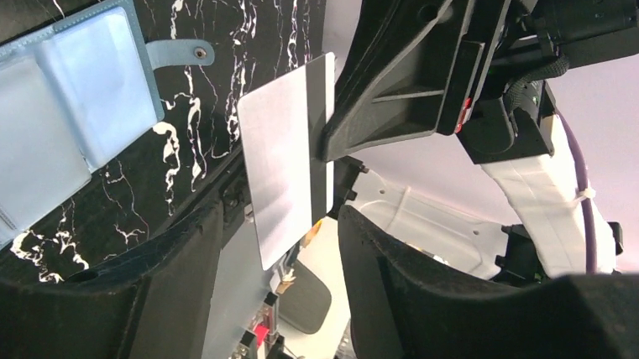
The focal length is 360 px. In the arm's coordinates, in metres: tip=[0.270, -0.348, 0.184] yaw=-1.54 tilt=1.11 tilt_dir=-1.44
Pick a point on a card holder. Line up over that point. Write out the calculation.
Card holder: at (49, 103)
Going straight down, the gripper lands at: (272, 204)
Error right in the picture: about 0.012 m (as if seen from straight overhead; perspective puts the point's pixel left of the landing spot)
Error up in the picture: about -0.006 m (as if seen from straight overhead; perspective puts the point's pixel above the landing spot)
Picture right, in the arm's axes = (cos(yaw), sin(yaw)) = (cos(-1.54), sin(-1.54)) = (0.031, -1.000)
Picture up, in the arm's axes = (-sin(yaw), cos(yaw)) = (1.000, 0.031)
Move = error right * picture right + error up * picture up = 0.012 * (0.031, -1.000) + (-0.006) * (1.000, 0.031) = (-0.006, -0.012) m
Goal = tip + move = (0.270, -0.348) + (-0.006, -0.012) = (0.264, -0.360) m
Length of the move = sqrt((-0.006)^2 + (-0.012)^2) = 0.013 m
Lined up already (within 0.02 m)? 0.013 < 0.02, so yes
